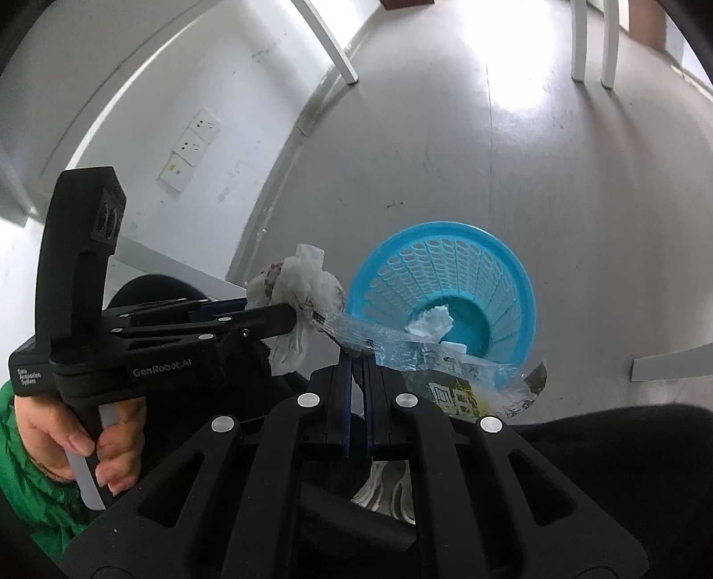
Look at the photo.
Between point x=518, y=309 and point x=310, y=163, the lens is nearest to point x=518, y=309.
From the viewpoint of this photo, point x=462, y=225 is 35.3 cm away.
Relative to the camera, point x=206, y=169 sits at a depth of 63.3 cm.
Comparing point x=341, y=514 and point x=415, y=152, the smaller distance from the camera belongs to point x=341, y=514.
Taking depth into account, point x=518, y=309 and point x=462, y=225 are 13.9 cm apart.
